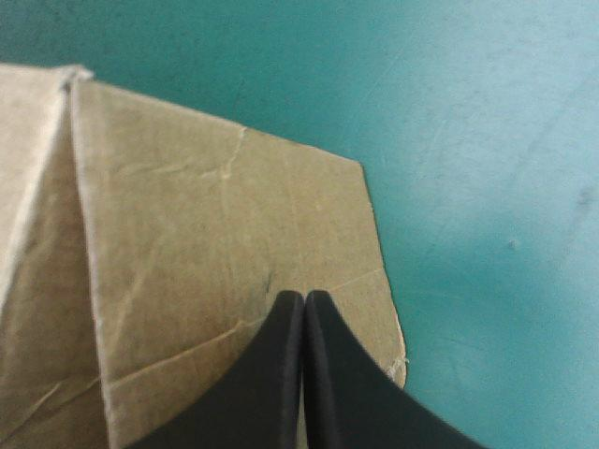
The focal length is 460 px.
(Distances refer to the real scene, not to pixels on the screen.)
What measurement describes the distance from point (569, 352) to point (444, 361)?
0.055 m

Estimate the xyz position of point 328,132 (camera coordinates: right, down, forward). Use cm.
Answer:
(1.7, -4.0, 26.4)

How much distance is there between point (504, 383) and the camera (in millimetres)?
220

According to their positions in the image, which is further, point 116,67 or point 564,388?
point 116,67

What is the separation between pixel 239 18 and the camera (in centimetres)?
29.0

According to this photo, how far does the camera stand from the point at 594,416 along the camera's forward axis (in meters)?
0.205

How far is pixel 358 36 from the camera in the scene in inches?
10.28

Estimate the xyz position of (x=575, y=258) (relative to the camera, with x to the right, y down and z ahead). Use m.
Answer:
(0.126, 0.026, 0.212)

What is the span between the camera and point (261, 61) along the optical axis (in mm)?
283

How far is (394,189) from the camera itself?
9.78 inches

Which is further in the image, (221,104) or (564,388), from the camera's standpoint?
(221,104)

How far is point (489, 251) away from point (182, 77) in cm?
21.2

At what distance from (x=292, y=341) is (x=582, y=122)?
0.627ft

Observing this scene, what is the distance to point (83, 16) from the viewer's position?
331 mm

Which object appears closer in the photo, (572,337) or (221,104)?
(572,337)

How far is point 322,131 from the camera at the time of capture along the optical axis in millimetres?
266

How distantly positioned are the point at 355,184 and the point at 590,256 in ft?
0.363

